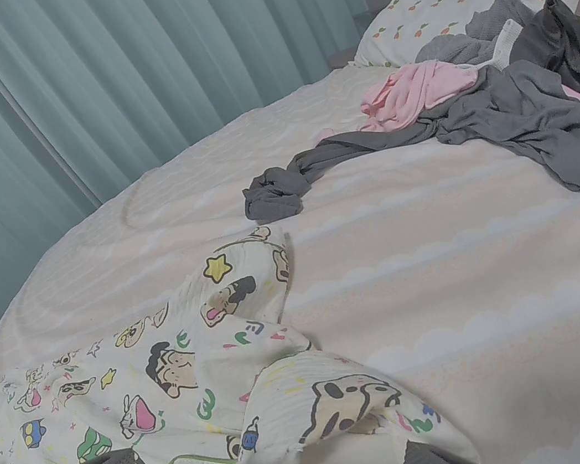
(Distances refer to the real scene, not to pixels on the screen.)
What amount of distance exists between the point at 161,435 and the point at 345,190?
0.949 feet

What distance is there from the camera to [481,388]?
0.375 feet

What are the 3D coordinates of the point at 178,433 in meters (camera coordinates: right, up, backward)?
(-0.073, -0.129, -0.147)

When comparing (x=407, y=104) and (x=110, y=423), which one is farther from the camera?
(x=407, y=104)

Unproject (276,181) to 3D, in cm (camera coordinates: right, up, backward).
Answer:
(-1.5, 6.1, -35.6)

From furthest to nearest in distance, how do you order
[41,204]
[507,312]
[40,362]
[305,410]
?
1. [41,204]
2. [40,362]
3. [507,312]
4. [305,410]

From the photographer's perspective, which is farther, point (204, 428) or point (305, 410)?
point (204, 428)

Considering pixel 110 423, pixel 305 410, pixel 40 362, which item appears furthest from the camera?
pixel 40 362

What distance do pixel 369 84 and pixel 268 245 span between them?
0.57 metres

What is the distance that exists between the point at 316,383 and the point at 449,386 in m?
0.07

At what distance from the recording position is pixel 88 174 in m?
1.29

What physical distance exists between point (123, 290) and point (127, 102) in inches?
46.91

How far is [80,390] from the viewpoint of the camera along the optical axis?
0.23 m

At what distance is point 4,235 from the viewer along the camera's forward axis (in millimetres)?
1279

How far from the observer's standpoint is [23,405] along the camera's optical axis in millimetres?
251

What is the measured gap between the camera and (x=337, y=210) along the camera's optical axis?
0.29m

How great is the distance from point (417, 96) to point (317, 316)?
11.69 inches

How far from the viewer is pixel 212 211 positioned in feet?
1.39

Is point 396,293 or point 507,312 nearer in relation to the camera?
point 507,312

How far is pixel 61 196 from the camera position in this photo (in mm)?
1289

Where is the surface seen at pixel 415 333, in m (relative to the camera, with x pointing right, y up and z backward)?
(0.075, -0.056, -0.154)

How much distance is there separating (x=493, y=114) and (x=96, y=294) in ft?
1.99

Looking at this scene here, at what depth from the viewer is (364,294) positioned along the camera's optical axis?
0.636ft
